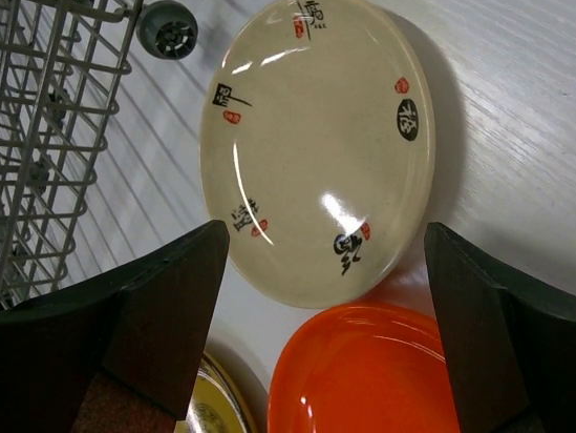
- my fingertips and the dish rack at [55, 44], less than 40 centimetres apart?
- yes
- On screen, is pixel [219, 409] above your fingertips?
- No.
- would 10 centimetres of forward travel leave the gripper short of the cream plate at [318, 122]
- no
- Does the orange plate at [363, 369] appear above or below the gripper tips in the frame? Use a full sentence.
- The orange plate at [363, 369] appears below the gripper tips in the frame.
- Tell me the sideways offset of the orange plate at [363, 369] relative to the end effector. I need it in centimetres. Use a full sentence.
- Seen from the wrist camera, the orange plate at [363, 369] is offset from the fingertips by 1.6 centimetres to the right.
